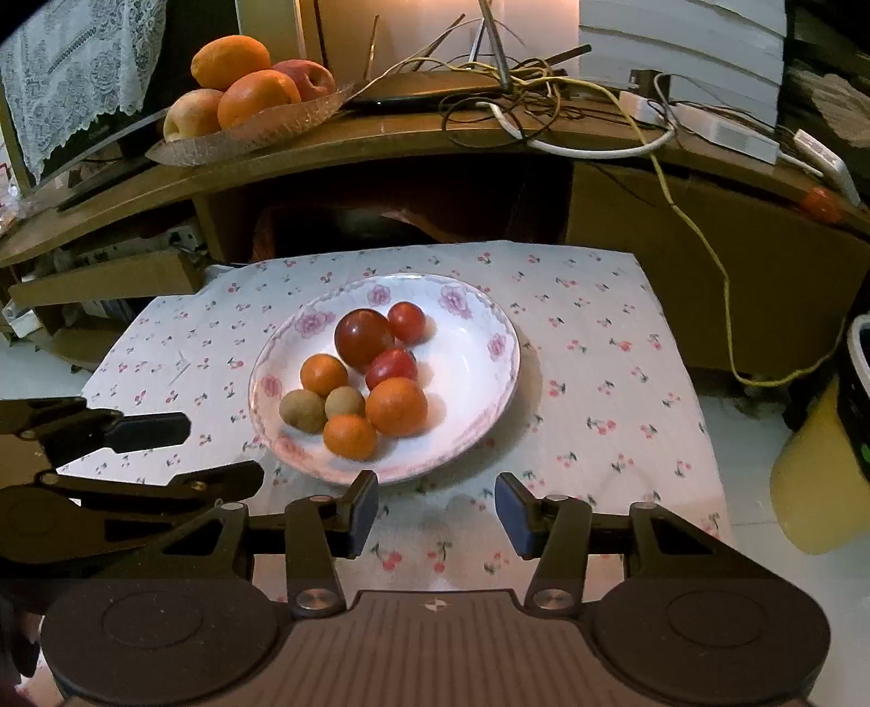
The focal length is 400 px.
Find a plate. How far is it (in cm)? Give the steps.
Location: (469, 352)
Edges: (261, 437), (508, 319)
Size in pixels = √((508 - 261)² + (437 - 319)²) = 274 px
Physical size ≈ 17.6 cm
Depth = focal length × physical size / size in pixels = 400 × 17.6 / 274 = 25.7 cm
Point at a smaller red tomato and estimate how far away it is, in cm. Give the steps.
Location: (397, 361)
Edges: (367, 372), (415, 362)
Size in pixels = √((415 - 367)² + (372 - 362)²) = 49 px
Physical size ≈ 3.2 cm
Depth = focal length × physical size / size in pixels = 400 × 3.2 / 49 = 26.1 cm
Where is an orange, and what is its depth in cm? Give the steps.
Location: (397, 408)
Edges: (366, 407), (427, 407)
Size in pixels = 427 - 366 = 61 px
Physical size ≈ 3.6 cm
Depth = focal length × physical size / size in pixels = 400 × 3.6 / 61 = 23.6 cm
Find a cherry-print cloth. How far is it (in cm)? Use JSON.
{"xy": [602, 423], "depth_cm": 24.4}
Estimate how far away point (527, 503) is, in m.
0.101
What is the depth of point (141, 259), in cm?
38.7
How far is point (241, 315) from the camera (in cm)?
36.3
